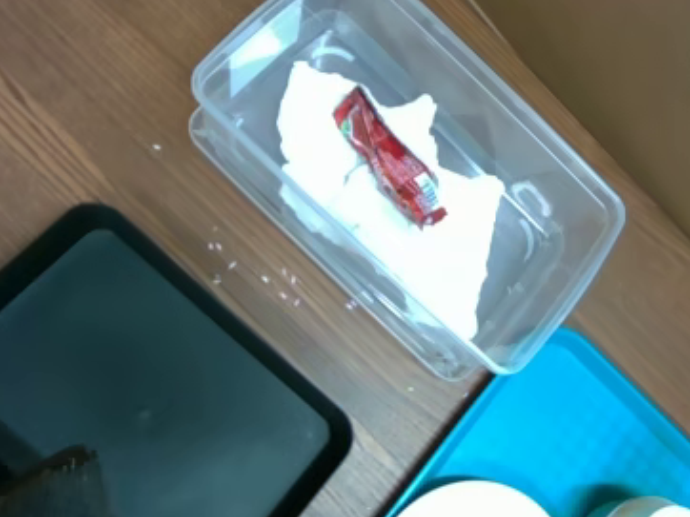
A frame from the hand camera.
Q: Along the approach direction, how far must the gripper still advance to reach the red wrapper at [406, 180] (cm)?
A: 43.7
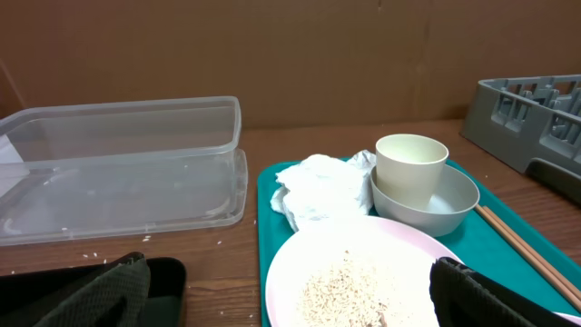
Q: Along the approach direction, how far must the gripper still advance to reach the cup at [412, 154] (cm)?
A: 25.4
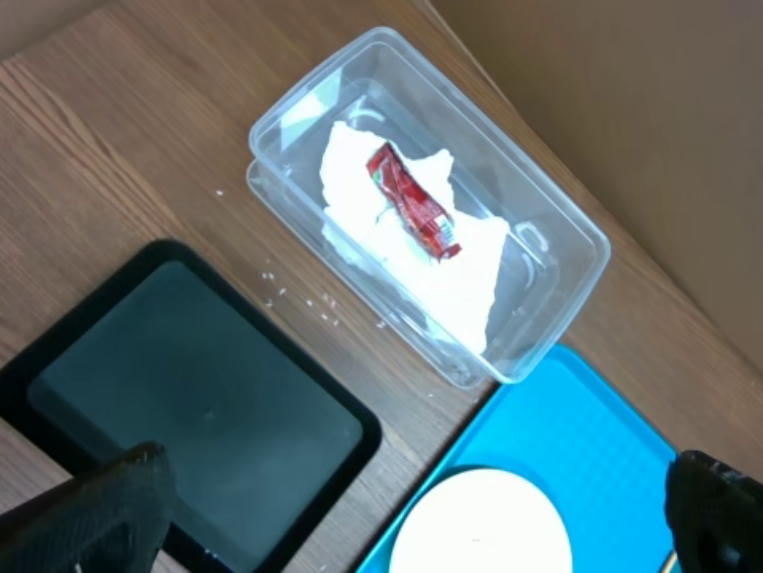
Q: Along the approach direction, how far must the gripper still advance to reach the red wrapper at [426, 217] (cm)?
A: 43.7
